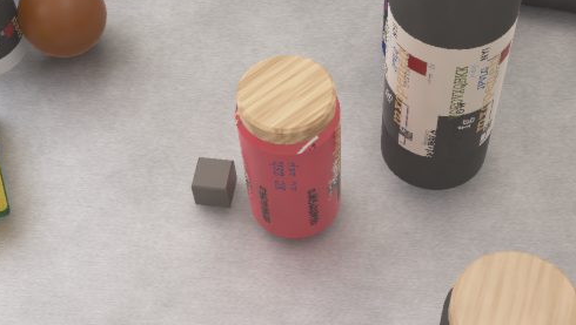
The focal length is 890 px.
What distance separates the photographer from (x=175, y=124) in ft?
2.187

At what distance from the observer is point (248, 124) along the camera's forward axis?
514 mm

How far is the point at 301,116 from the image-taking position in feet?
1.665

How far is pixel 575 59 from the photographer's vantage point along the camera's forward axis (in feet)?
2.235

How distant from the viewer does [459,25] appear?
48.2 centimetres

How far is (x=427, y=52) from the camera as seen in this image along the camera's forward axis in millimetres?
507

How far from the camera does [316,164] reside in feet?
1.754

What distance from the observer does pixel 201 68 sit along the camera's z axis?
695mm
